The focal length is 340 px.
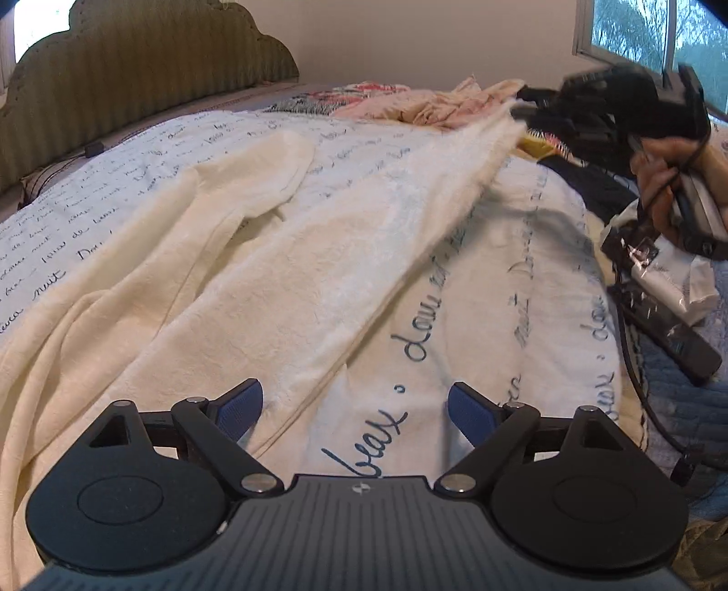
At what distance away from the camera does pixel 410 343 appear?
0.160 metres

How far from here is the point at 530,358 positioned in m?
0.156

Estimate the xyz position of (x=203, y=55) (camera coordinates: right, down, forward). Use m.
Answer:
(-0.781, -1.250, 1.208)

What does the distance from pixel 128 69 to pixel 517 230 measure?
62.68 inches

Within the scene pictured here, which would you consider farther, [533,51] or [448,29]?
[448,29]

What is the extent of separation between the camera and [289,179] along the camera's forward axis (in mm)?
331

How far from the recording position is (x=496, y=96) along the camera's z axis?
770mm

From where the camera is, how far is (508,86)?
0.801 meters

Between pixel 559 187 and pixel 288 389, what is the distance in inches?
14.87

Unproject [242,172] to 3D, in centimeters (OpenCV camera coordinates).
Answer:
(-12.4, -14.1, 32.4)

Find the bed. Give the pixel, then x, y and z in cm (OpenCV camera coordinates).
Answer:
[523, 282], at (10.5, -1.5, 19.9)

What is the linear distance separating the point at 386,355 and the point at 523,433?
85mm

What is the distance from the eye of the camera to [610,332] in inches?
6.05

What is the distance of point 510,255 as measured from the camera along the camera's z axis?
220 millimetres

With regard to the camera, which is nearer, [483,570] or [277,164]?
[483,570]

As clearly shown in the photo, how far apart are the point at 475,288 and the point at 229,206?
0.217 metres

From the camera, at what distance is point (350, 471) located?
0.115 meters

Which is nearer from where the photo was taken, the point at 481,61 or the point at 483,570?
the point at 483,570
